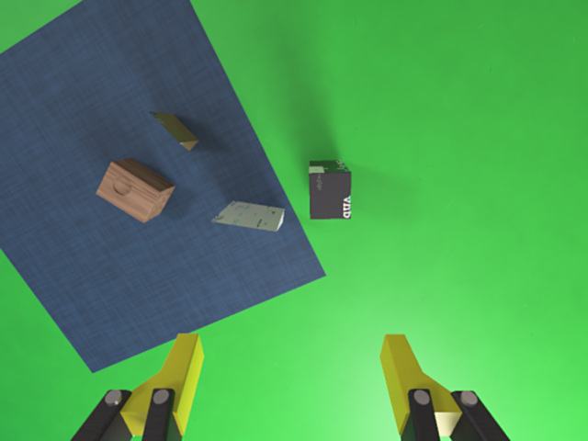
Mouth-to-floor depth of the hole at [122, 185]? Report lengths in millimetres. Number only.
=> 3
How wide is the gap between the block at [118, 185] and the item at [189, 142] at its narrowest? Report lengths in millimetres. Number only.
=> 50
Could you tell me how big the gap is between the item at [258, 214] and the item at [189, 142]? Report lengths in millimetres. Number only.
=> 83
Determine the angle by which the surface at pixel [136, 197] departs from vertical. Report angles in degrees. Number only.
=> 90
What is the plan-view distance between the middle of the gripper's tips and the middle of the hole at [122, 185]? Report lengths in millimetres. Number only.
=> 217
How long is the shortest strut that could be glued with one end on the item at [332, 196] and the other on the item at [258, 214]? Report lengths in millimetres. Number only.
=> 38
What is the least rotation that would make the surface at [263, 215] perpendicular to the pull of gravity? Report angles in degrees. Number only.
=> 90
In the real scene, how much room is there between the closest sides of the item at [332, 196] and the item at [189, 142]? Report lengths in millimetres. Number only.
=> 142
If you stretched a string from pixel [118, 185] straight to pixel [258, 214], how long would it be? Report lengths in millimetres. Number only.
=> 170
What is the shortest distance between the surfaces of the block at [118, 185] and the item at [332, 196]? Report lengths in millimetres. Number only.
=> 177
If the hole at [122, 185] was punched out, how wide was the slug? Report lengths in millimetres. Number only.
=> 23
